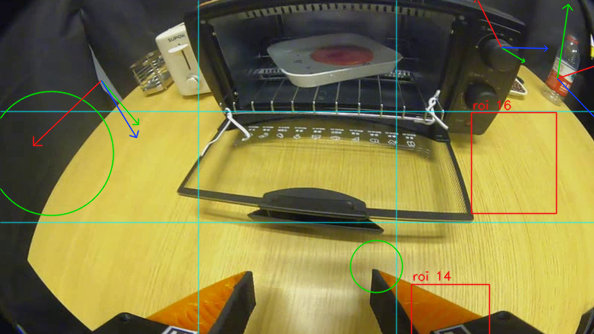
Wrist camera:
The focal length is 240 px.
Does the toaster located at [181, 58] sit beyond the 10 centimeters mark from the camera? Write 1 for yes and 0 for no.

1

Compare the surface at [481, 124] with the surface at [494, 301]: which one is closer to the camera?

surface at [494, 301]

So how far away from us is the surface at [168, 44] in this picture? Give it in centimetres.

29.9

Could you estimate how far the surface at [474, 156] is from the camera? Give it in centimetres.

24.0

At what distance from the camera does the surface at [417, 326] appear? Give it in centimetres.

6.8

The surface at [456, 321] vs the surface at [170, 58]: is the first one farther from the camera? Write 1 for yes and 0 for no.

0

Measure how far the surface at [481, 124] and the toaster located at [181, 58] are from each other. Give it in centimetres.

45.1

